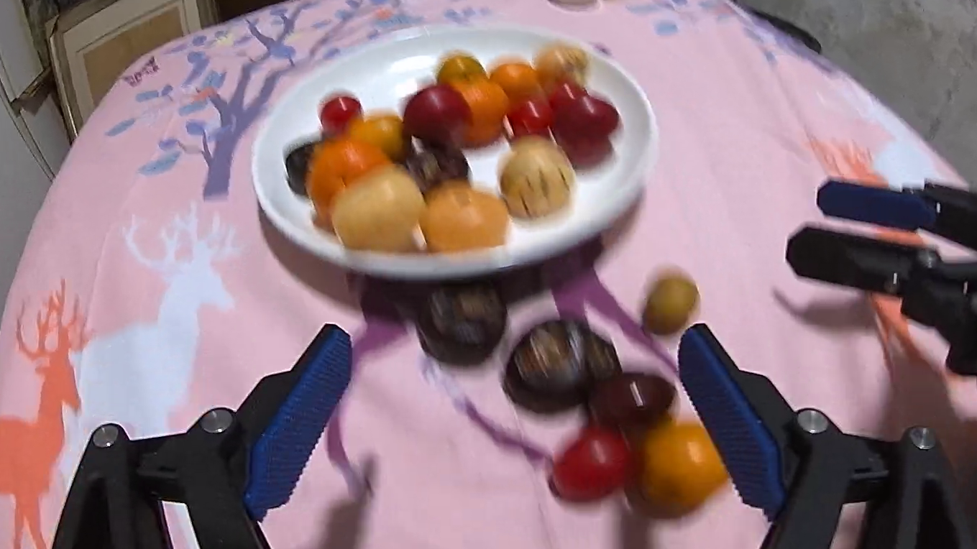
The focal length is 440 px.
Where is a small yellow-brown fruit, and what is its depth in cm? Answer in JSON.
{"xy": [670, 305], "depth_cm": 19.0}
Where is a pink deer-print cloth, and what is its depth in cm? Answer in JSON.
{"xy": [737, 141], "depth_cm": 30.4}
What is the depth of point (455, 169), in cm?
24.0
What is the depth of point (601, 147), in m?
0.258
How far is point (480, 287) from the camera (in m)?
0.197
